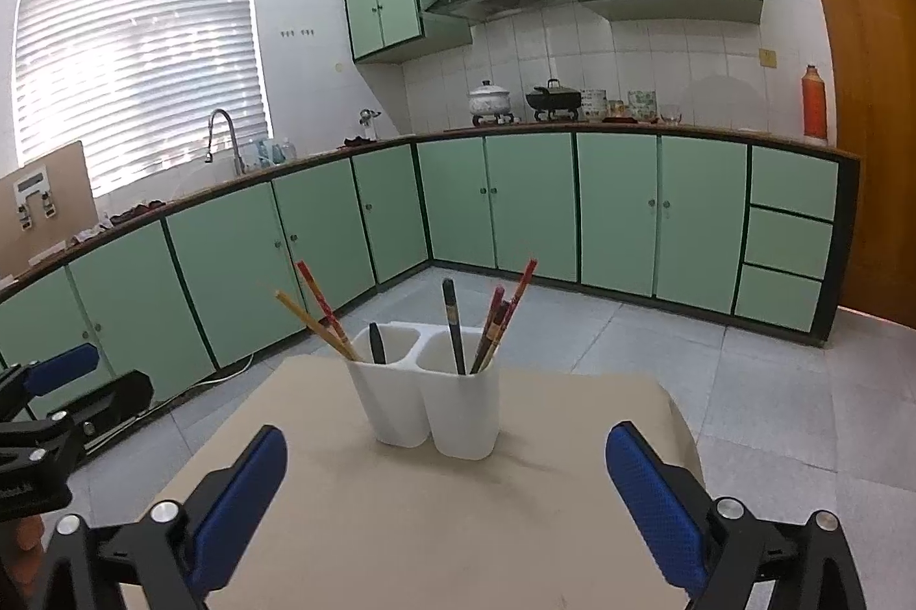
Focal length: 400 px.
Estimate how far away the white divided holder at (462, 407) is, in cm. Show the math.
Actual span ≈ 7.2 cm
Edges: (424, 399), (498, 387)
Span in the image = √((498 - 424)² + (399 - 387)²) = 75 px
Depth = focal length × actual span / span in the image = 400 × 7.2 / 75 = 38.4 cm
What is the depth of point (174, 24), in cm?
131.3
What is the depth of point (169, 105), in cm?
147.5
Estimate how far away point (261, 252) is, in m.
1.543
